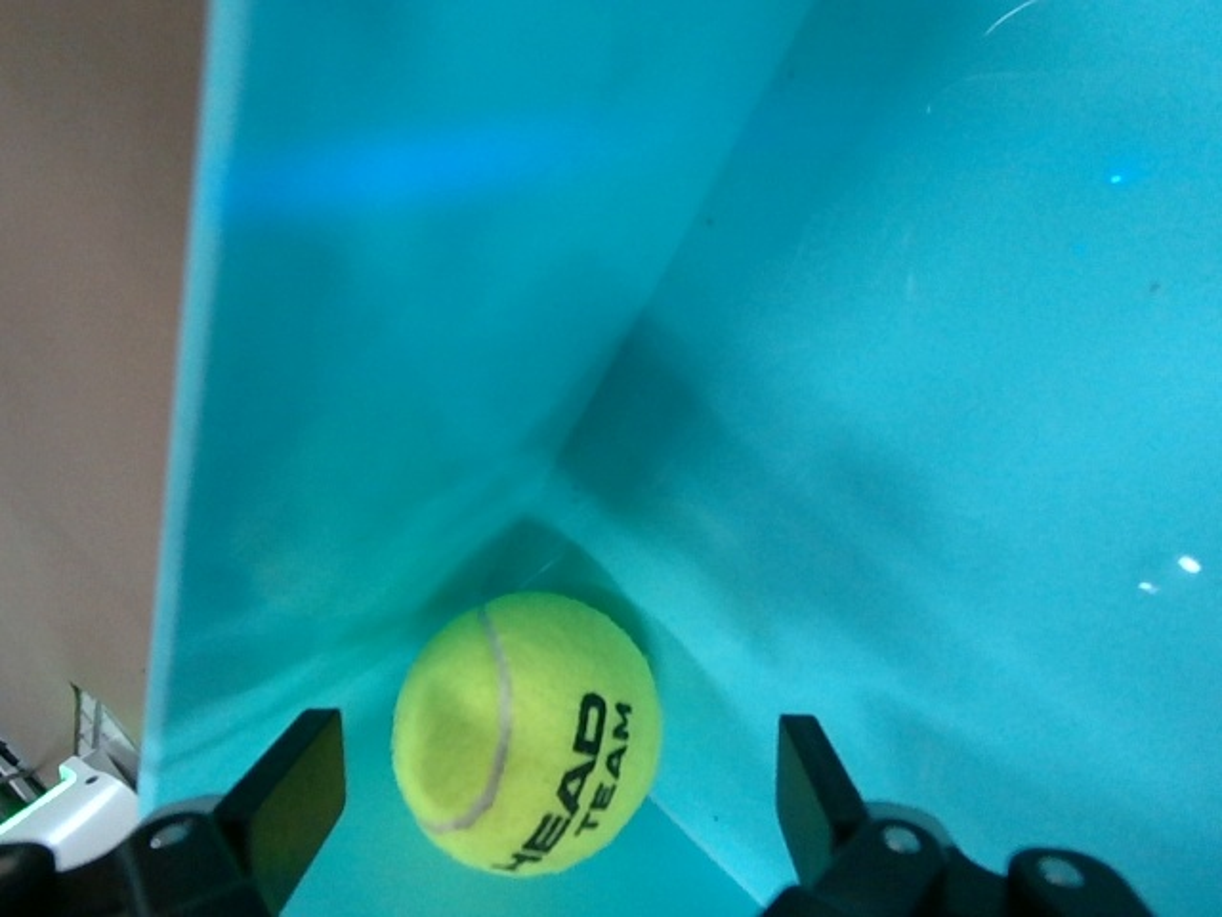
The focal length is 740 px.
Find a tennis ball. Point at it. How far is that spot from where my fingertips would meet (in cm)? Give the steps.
Where the fingertips would meet: pixel (566, 730), depth: about 16.4 cm
Tennis ball: pixel (527, 717), depth: about 15.6 cm
Forward = object depth - fingertip depth = 15.6 - 16.4 = -0.8 cm
Right of the fingertips: about -0.8 cm
Down from the fingertips: about -0.5 cm
Total distance = sqrt(forward^2 + right^2 + down^2) = sqrt((-0.8)^2 + (-0.8)^2 + (-0.5)^2) = 1.2 cm
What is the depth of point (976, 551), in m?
0.141
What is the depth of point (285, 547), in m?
0.120
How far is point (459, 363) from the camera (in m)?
0.120
